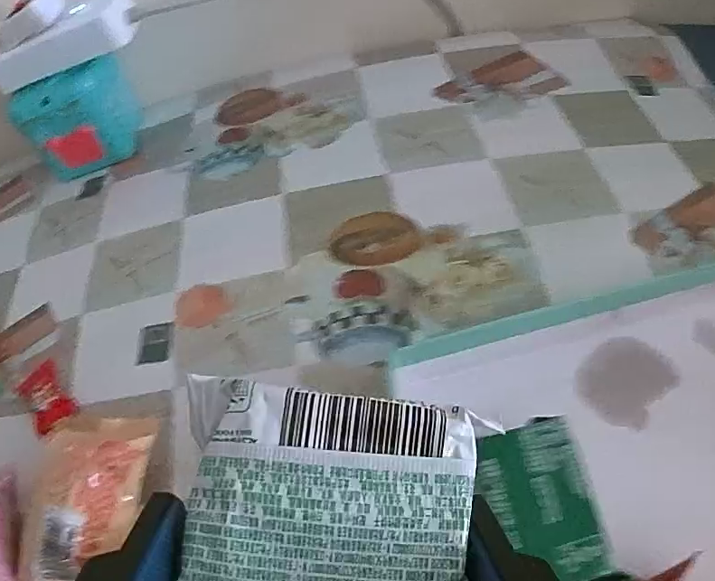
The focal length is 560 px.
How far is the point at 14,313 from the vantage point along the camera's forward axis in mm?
326

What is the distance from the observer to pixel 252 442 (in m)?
0.105

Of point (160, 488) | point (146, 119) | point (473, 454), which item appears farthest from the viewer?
point (146, 119)

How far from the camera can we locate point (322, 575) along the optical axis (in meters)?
0.093

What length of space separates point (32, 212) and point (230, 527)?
0.390 meters

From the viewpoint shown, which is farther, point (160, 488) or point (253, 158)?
point (253, 158)

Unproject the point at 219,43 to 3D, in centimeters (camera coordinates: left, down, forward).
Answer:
(10.7, -20.4, 41.1)

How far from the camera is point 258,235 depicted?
0.329 meters

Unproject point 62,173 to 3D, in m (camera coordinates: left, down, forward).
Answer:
(0.232, -0.100, 0.394)

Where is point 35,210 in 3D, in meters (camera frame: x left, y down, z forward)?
(0.254, -0.071, 0.388)

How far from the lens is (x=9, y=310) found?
0.328m

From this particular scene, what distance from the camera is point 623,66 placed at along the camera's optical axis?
38.6 cm

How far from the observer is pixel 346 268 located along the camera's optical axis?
0.305 metres

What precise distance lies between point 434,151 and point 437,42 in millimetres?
132

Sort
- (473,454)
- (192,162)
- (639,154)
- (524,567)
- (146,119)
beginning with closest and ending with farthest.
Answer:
(524,567) < (473,454) < (639,154) < (192,162) < (146,119)

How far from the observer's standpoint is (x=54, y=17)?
31.2cm

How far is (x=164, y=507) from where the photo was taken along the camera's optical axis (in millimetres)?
97

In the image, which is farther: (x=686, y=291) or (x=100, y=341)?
(x=100, y=341)

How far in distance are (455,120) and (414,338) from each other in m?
0.176

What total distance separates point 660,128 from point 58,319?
42.8 centimetres

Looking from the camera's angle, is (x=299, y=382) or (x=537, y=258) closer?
(x=299, y=382)

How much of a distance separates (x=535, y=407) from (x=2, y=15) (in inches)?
18.02

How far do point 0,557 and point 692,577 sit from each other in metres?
0.316
